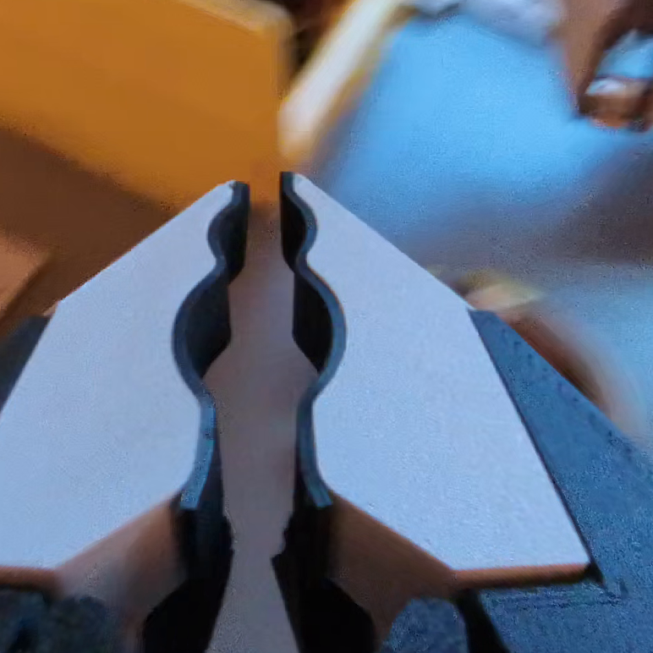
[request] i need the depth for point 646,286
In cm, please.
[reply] 29.6cm.
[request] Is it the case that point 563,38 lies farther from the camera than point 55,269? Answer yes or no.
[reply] No.
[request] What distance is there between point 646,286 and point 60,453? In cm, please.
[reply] 27.5cm.
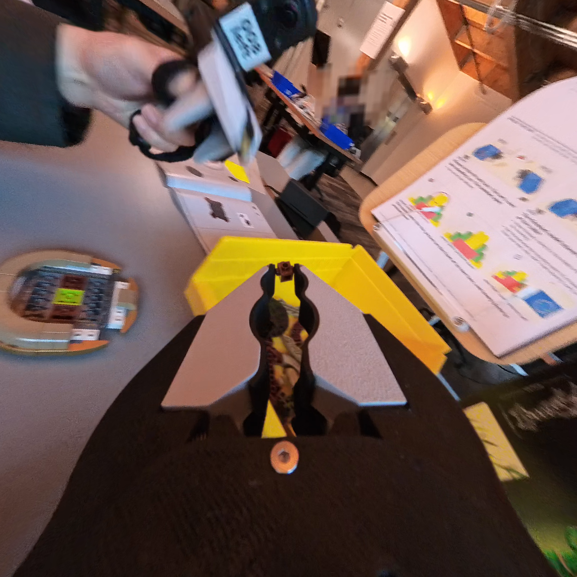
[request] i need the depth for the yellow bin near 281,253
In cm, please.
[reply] 28.7cm.
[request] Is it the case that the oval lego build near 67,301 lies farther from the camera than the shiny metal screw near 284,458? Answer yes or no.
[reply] Yes.
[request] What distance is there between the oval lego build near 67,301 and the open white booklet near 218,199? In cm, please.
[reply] 30.7cm.
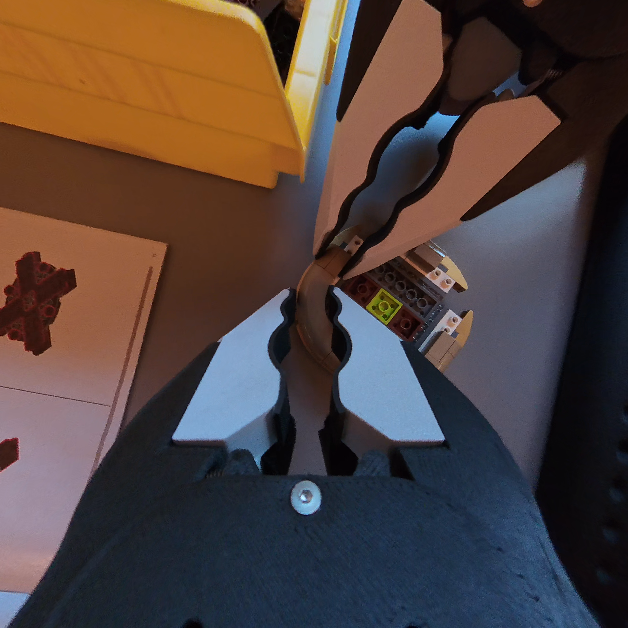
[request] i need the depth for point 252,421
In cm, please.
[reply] 6.8cm.
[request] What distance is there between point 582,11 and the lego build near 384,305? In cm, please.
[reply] 11.8cm.
